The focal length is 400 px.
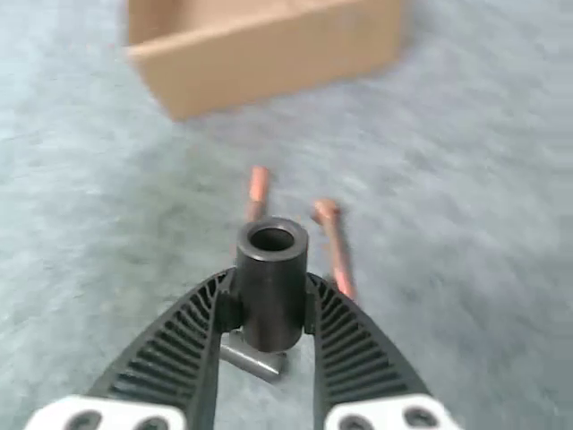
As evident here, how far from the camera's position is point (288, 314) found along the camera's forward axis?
0.120 meters

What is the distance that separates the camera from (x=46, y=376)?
250mm

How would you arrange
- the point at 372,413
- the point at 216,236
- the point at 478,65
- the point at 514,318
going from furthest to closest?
1. the point at 478,65
2. the point at 216,236
3. the point at 514,318
4. the point at 372,413

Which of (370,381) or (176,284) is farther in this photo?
(176,284)

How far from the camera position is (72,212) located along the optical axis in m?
0.305

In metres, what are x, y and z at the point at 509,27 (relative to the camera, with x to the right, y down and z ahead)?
(0.165, -0.144, 0.311)

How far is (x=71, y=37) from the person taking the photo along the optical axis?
40.5 centimetres

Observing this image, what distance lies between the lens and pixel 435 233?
248 mm

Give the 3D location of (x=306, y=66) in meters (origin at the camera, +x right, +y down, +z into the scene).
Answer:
(0.008, -0.109, 0.296)

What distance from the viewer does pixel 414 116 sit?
29.0cm

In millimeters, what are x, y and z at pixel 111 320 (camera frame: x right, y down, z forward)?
(-118, 67, 260)

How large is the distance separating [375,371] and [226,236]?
0.644 feet

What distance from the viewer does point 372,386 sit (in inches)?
3.30

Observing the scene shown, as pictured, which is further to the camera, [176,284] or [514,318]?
[176,284]

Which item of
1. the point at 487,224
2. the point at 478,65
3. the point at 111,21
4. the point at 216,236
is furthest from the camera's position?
the point at 111,21

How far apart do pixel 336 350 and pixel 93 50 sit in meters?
0.404

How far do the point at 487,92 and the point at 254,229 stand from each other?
0.790 feet

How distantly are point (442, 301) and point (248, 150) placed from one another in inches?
6.71

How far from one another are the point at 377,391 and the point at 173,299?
0.201 m

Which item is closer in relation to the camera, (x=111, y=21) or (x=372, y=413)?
(x=372, y=413)

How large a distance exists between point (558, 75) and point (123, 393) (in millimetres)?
327

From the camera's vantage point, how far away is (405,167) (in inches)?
10.74

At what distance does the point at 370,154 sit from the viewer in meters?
0.282
